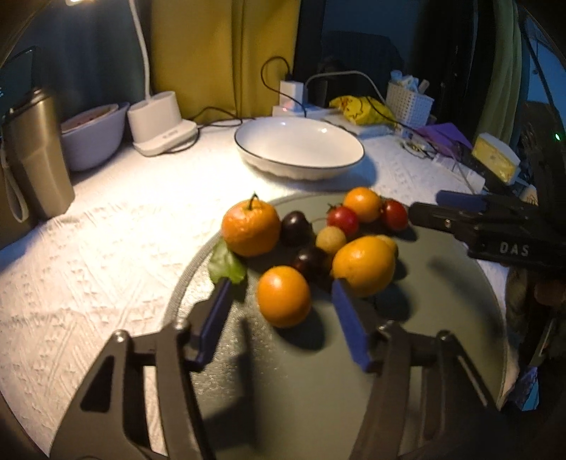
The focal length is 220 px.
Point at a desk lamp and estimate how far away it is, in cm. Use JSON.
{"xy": [158, 126], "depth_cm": 28.4}
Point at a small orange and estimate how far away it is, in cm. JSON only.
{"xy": [250, 229], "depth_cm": 14.3}
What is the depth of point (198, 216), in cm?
19.4
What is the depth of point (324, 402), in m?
0.095
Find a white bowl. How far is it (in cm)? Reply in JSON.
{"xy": [303, 149], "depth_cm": 29.6}
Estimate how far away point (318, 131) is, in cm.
32.9
